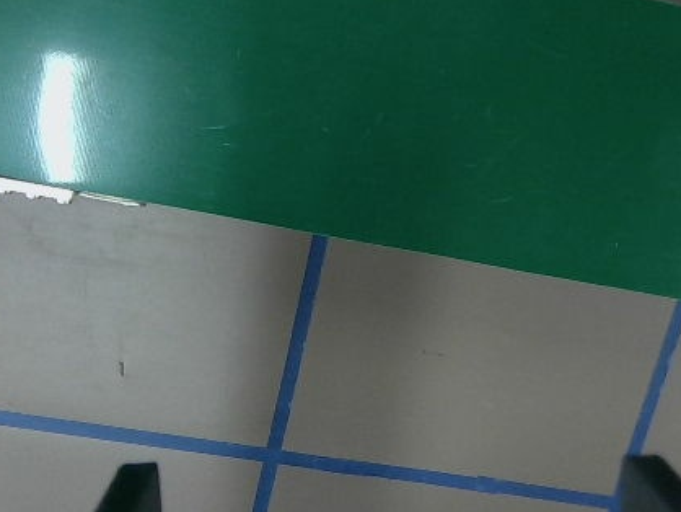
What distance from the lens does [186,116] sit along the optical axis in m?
0.361

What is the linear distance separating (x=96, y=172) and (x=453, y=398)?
0.270m

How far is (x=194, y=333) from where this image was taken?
1.534 feet

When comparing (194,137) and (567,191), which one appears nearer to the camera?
(194,137)

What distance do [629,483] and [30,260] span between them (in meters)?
0.384

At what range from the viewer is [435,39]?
364 millimetres

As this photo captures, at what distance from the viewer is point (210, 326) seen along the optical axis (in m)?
0.467

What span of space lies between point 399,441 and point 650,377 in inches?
6.75

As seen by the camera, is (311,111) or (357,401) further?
(357,401)

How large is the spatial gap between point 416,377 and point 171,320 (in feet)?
0.521

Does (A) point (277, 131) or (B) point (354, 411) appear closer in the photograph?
(A) point (277, 131)

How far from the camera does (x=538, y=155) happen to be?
0.385m

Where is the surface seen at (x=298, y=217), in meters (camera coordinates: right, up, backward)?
(-0.021, 0.019, -0.379)

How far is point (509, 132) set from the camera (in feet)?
1.247

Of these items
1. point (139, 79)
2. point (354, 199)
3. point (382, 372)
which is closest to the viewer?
point (139, 79)

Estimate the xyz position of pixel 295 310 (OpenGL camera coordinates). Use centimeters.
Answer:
(-2.8, -3.4, -47.0)

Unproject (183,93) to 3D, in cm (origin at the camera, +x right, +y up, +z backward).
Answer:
(-7.6, 7.8, -35.8)

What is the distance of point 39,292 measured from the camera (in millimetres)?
450

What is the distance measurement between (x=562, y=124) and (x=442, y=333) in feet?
0.532

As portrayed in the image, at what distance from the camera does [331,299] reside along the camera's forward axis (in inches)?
18.53

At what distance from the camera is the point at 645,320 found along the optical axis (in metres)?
0.497

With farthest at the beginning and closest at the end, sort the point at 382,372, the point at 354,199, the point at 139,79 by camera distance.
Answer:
1. the point at 382,372
2. the point at 354,199
3. the point at 139,79

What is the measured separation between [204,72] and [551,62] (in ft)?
0.565
